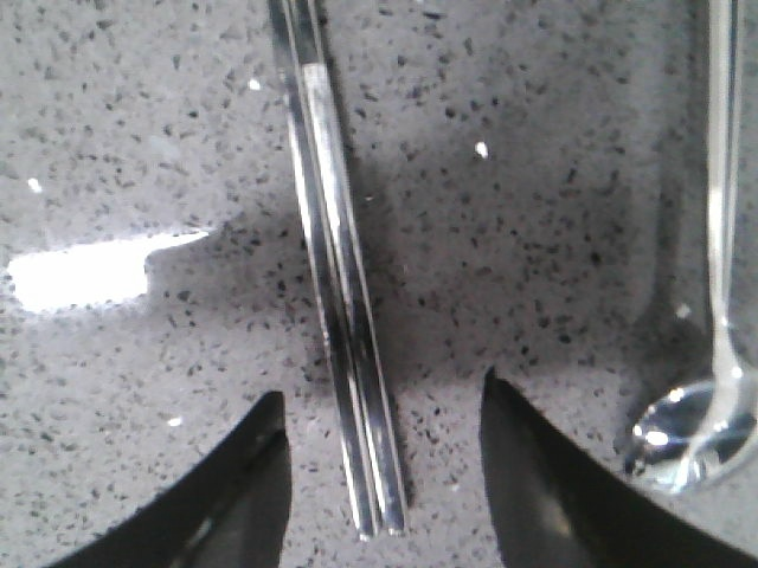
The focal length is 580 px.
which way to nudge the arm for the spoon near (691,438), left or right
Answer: right
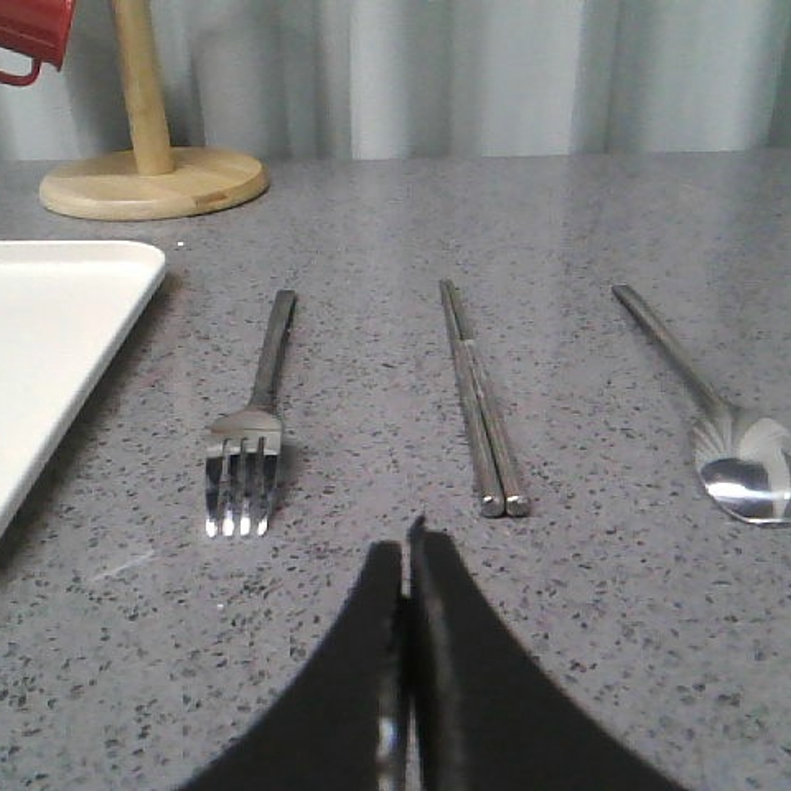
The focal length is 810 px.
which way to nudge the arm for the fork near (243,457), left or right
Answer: left
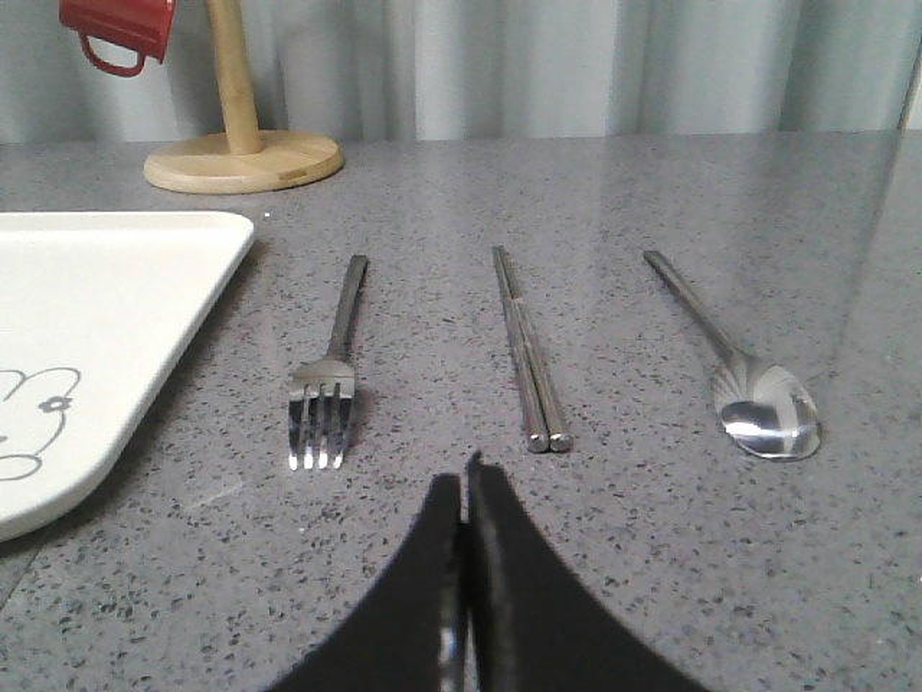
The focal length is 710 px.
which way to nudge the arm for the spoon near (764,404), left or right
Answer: right
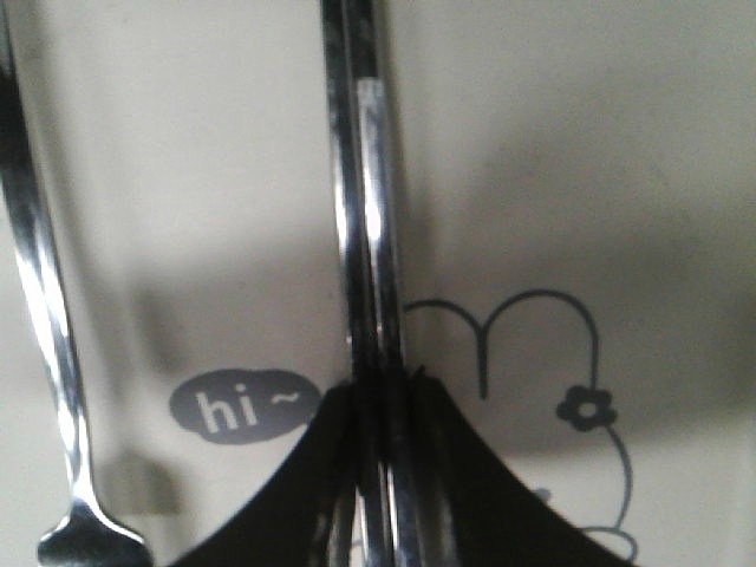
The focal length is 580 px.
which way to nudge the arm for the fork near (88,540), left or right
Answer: left
